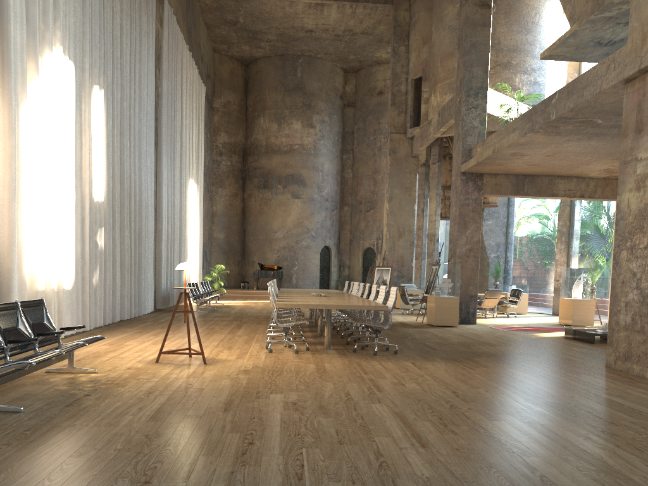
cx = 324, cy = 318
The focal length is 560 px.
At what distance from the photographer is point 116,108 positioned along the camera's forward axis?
11216 millimetres

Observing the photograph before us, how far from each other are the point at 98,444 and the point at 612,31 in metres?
12.2

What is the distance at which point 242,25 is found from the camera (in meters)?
23.5

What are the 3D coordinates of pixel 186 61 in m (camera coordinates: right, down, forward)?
(-4.57, -8.58, 18.55)

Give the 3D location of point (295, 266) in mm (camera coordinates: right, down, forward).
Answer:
(-1413, -2558, 27297)

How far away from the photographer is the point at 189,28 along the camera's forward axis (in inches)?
784

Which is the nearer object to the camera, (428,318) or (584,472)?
(584,472)

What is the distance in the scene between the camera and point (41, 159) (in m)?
7.76

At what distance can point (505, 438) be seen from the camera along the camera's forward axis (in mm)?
4166

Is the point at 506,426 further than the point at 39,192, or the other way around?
the point at 39,192

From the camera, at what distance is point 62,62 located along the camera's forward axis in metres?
8.32

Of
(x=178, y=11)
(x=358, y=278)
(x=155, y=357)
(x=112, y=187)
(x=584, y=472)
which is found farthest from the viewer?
(x=358, y=278)

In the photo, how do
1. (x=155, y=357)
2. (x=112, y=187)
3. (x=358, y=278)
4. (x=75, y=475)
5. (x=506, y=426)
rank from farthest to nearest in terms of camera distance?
(x=358, y=278), (x=112, y=187), (x=155, y=357), (x=506, y=426), (x=75, y=475)

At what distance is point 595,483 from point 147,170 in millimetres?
12823

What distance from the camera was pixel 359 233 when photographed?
28.6 meters

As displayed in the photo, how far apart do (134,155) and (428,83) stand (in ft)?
38.7

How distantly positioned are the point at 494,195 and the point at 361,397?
10.4 metres

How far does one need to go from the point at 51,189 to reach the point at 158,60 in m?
9.01

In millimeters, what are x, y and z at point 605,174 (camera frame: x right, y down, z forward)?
(7024, -3568, 13855)

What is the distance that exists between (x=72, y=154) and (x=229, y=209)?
745 inches

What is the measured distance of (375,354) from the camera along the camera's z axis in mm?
8283

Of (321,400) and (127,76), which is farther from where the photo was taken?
(127,76)

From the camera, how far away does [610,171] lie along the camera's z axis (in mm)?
13367
